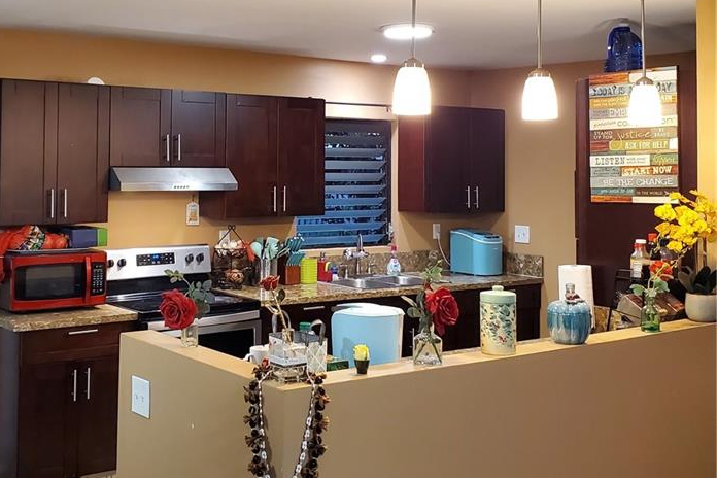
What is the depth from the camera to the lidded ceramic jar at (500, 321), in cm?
313.4
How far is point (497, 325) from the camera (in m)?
3.072
